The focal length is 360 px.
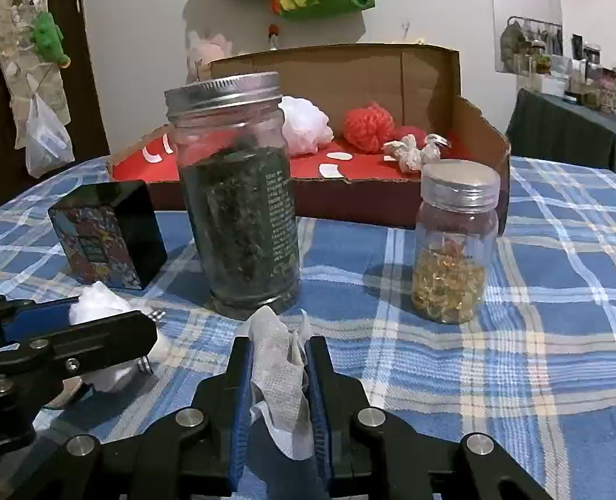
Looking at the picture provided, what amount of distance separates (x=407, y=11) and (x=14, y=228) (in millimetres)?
1288

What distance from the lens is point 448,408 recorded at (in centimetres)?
13.3

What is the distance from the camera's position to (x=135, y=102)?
141.3 centimetres

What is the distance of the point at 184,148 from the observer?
0.152 metres

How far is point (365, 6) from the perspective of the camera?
0.940m

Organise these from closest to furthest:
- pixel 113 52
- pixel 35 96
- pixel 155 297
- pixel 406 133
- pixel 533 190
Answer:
pixel 155 297, pixel 533 190, pixel 406 133, pixel 35 96, pixel 113 52

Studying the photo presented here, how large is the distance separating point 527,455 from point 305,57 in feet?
1.623

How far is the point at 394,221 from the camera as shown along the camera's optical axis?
0.263m

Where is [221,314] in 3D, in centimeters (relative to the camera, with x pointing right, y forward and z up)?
(-4.9, 19.8, -3.7)

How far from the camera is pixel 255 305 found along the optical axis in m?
0.191

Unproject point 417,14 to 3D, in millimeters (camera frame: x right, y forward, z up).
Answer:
(402, 1019, 824)

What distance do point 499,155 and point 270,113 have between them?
0.181m

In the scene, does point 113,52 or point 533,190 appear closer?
point 533,190

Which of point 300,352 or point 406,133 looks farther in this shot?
point 406,133

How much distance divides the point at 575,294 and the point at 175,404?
0.242m

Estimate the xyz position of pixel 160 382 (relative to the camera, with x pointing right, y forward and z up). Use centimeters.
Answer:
(-7.2, 15.6, -6.5)

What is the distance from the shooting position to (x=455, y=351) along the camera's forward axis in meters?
0.160

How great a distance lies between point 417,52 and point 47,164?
4.364 ft

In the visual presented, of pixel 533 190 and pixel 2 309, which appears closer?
pixel 2 309

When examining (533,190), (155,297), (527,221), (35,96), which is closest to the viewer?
(155,297)

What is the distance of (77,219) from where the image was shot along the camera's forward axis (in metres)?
0.200

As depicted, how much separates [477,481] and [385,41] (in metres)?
1.335

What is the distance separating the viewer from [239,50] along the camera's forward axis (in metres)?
1.219
